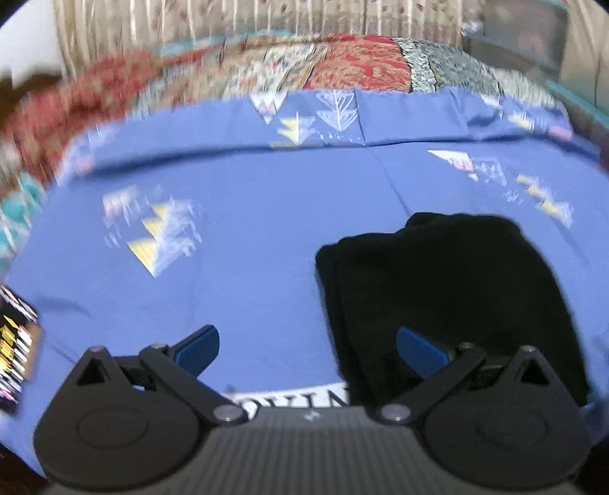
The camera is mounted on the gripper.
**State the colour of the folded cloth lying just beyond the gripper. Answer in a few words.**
Black

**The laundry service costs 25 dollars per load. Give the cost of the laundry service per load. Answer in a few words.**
25 dollars

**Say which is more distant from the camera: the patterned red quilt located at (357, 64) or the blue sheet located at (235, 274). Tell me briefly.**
The patterned red quilt sits farther back.

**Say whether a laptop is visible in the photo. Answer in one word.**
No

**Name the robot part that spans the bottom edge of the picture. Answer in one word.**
Gripper

